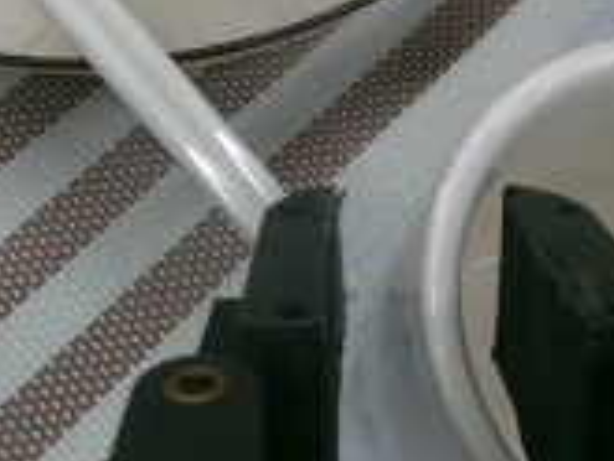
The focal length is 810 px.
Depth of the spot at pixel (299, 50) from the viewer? 0.166 meters
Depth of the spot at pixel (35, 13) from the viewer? 0.153 meters
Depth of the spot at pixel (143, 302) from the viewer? 0.150 meters
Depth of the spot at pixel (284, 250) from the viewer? 0.084 meters
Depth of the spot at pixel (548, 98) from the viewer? 0.091 meters
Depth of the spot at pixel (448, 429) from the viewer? 0.082 meters
